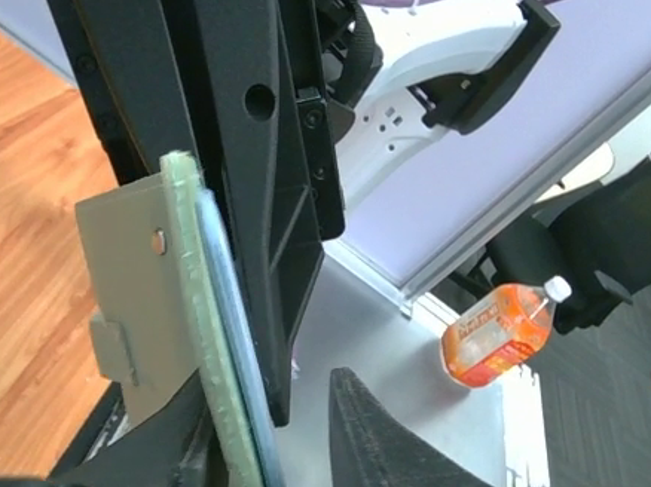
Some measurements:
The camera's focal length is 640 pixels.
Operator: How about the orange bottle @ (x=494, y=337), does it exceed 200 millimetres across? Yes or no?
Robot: No.
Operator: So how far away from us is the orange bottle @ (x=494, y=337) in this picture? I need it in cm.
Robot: 87.6 centimetres.
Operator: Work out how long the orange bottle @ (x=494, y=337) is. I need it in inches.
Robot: 8.1 inches.
